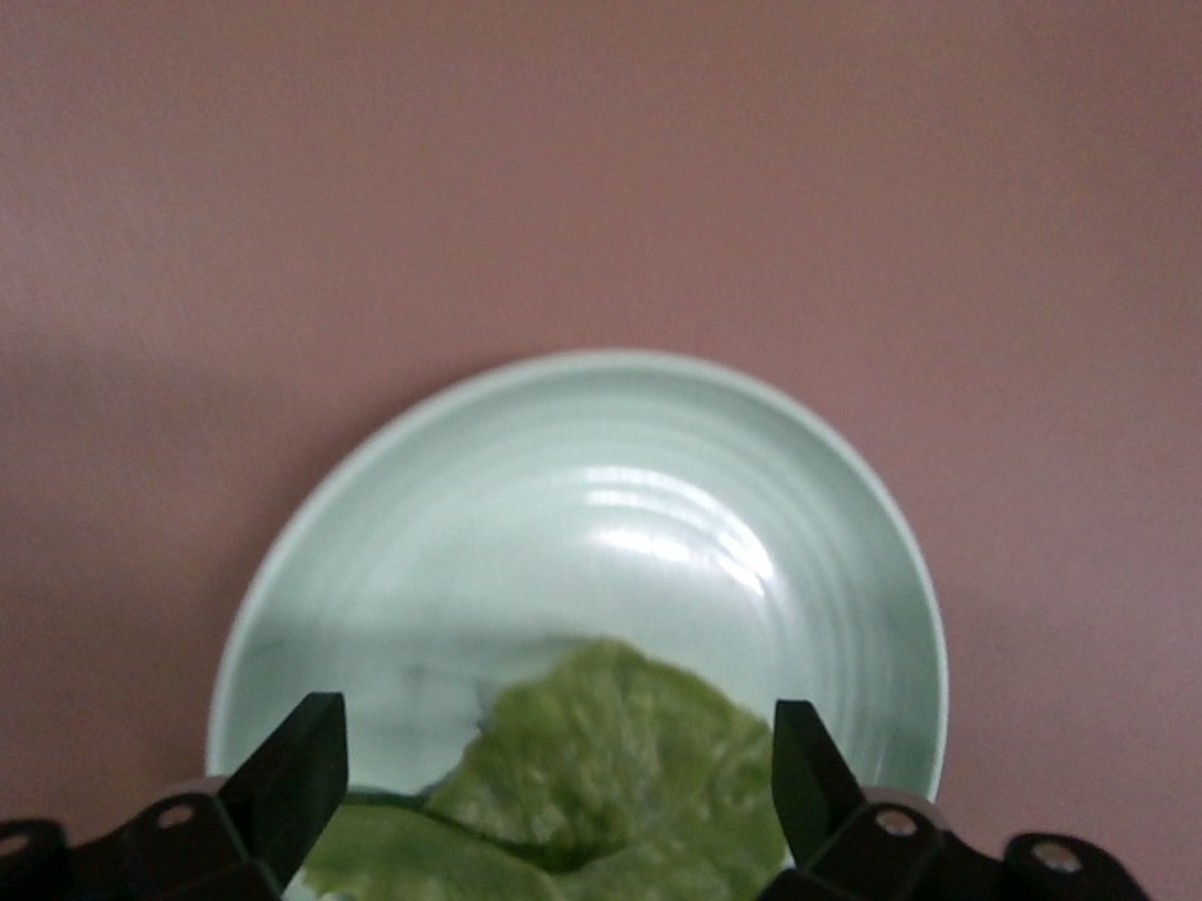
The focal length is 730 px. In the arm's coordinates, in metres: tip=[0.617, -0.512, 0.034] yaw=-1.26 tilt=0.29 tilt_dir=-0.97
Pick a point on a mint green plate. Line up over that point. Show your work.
Mint green plate: at (652, 502)
Going straight down, the gripper lands at: (542, 701)
Gap right in the image: about 0.032 m
Gap up in the image: about 0.050 m
Image right, in the arm's axes = (cos(yaw), sin(yaw)) = (cos(-1.26), sin(-1.26)) = (0.306, -0.952)
Image up, in the arm's axes = (-sin(yaw), cos(yaw)) = (0.952, 0.306)
Move = gap right * image right + gap up * image up = 0.032 * (0.306, -0.952) + 0.050 * (0.952, 0.306) = (0.057, -0.015) m
New position = tip + move = (0.617, -0.512) + (0.057, -0.015) = (0.674, -0.527) m
Length of the move = sqrt(0.057^2 + (-0.015)^2) = 0.059 m
Lined up before moving (within 0.02 m)? 0.059 >= 0.02, so no
